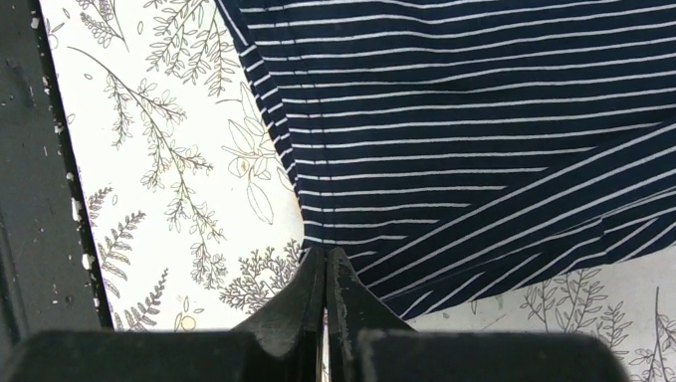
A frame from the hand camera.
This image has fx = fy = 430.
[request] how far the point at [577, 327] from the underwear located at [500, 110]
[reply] 10.0cm.
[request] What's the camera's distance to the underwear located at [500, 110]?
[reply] 17.6cm.
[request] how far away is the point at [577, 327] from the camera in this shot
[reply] 18.6cm.
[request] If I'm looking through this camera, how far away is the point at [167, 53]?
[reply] 19.3cm.
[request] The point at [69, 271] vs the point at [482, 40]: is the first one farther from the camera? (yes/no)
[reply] Yes.
